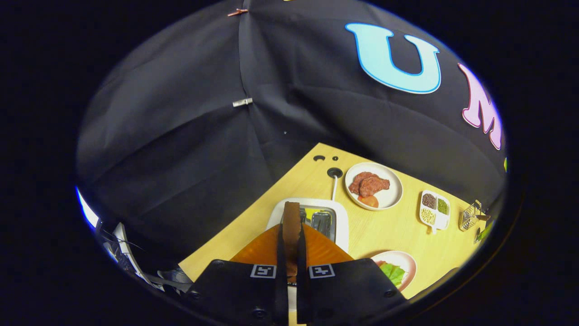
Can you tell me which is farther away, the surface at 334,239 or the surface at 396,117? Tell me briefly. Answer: the surface at 396,117
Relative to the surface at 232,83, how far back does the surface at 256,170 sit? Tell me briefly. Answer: Around 25.6 cm, I think.
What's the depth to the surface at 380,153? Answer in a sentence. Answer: Its depth is about 53.9 cm.
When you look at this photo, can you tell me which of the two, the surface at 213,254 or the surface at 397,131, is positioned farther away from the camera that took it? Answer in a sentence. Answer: I think the surface at 397,131.
